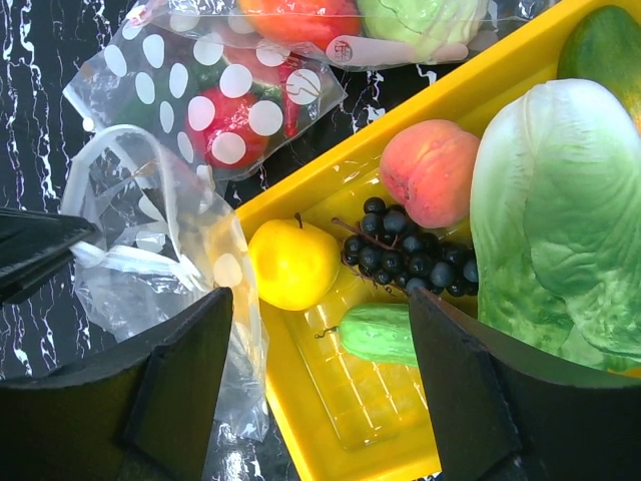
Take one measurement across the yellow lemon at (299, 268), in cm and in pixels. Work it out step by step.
True span ≈ 7.4 cm
Endpoints: (288, 219), (308, 308)
Span in pixels = √((308 - 288)² + (308 - 219)²) = 91 px
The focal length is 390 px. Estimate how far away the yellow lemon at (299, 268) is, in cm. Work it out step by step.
Depth = focal length · true span / span in pixels = 390 · 7.4 / 91 = 31.7 cm
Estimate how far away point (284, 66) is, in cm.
33.3
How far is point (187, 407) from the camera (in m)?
0.10
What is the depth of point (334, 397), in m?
0.36
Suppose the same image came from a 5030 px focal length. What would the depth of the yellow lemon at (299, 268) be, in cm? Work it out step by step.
Depth = focal length · true span / span in pixels = 5030 · 7.4 / 91 = 409.0 cm
